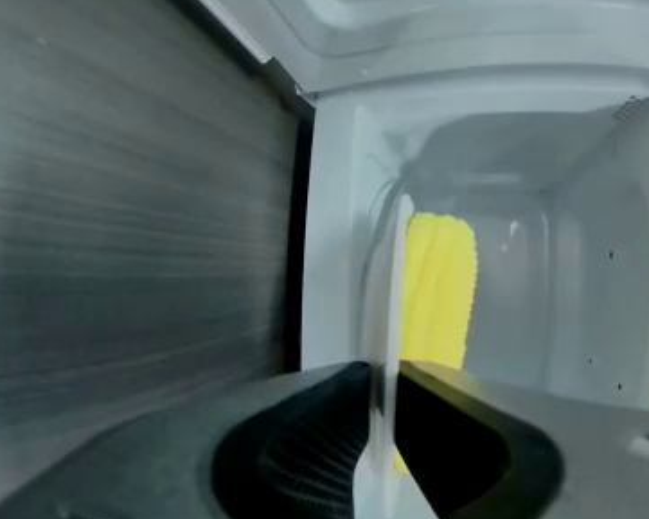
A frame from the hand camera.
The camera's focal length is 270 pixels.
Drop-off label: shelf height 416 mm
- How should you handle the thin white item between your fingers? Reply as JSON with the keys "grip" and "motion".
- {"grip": "firm but gentle, on the thin edge", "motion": "slow and steady, without bumping the walls"}
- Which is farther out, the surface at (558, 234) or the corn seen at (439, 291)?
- The surface at (558, 234)
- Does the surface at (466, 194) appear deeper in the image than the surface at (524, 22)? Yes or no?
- Yes
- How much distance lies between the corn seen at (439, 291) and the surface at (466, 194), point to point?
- 262mm
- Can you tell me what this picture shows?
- Your two dark gripper fingers are on either side of a thin white item, with a bumpy-edged yellow object beside it, in front of an open white compartment next to a grey streaked surface.
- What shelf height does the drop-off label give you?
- 416 mm
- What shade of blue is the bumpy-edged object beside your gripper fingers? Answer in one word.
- Yellow
